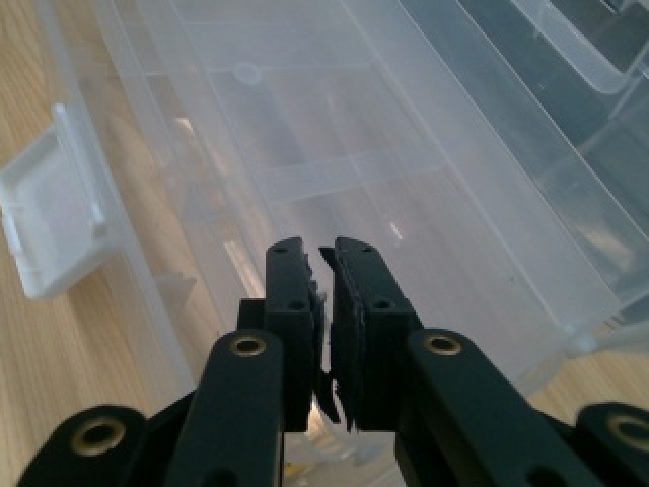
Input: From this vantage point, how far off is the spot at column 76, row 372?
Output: Close to 213 mm.
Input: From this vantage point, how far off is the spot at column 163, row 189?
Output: Close to 290 mm.
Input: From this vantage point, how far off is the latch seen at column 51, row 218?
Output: Close to 183 mm.
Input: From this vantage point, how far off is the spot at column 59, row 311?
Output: Close to 223 mm.
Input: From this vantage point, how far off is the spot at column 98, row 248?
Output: Close to 166 mm.
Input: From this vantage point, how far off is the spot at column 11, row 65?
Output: Close to 285 mm.
